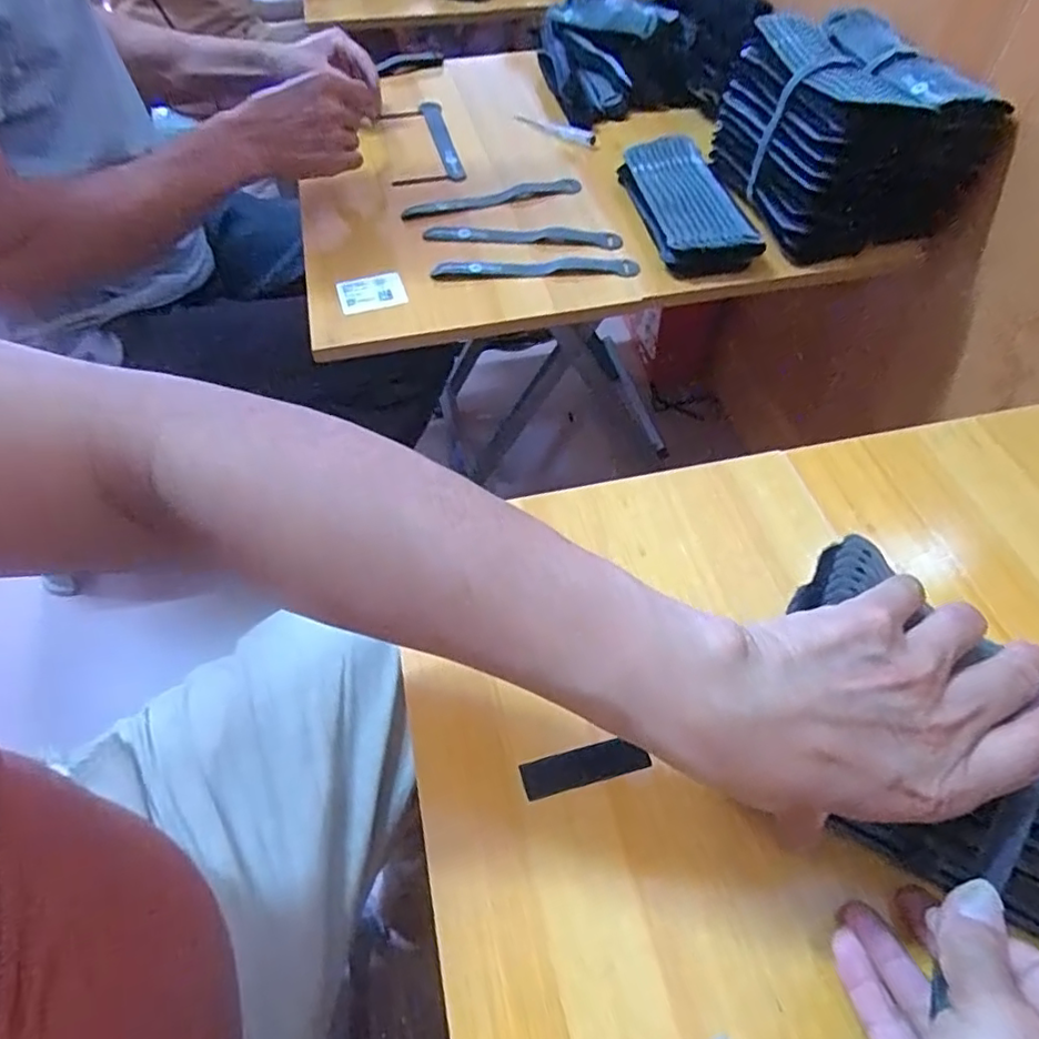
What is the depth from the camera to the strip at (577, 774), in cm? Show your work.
Edges: (522, 785), (643, 750)
True size parallel to the image plane ≈ 6.8 cm
Size in the image = √((643 − 522)² + (785 − 750)²) = 126 px
Focal length ≈ 650 px
Depth = focal length × true size ÷ size in the image = 650 × 6.8 ÷ 126 = 35.1 cm
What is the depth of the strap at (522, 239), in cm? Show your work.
Edges: (425, 231), (622, 239)
True size parallel to the image plane ≈ 20.0 cm
Size in the image = √((622 − 425)² + (239 − 231)²) = 197 px
Depth = focal length × true size ÷ size in the image = 650 × 20.0 ÷ 197 = 66.0 cm
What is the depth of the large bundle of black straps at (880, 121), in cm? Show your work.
Edges: (732, 71), (949, 211)
True size parallel to the image plane ≈ 25.0 cm
Size in the image = √((949 − 732)² + (211 − 71)²) = 258 px
Depth = focal length × true size ÷ size in the image = 650 × 25.0 ÷ 258 = 63.0 cm
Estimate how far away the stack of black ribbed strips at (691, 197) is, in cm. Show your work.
Edges: (636, 144), (729, 273)
True size parallel to the image plane ≈ 16.2 cm
Size in the image = √((729 − 636)² + (273 − 144)²) = 159 px
Depth = focal length × true size ÷ size in the image = 650 × 16.2 ÷ 159 = 66.2 cm
